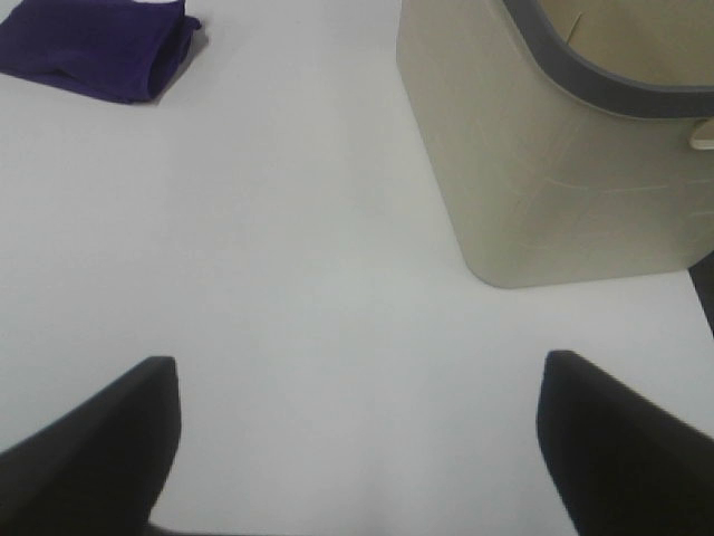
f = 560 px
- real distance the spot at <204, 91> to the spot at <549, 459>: 490 mm.
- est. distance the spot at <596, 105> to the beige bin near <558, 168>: 42 mm.
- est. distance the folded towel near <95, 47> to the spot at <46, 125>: 97 mm.
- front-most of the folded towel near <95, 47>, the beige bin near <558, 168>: The beige bin.
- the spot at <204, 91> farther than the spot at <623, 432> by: 439 mm.
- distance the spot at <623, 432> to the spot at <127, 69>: 535 mm.
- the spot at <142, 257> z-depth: 415 mm.
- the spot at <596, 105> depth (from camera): 271 mm.
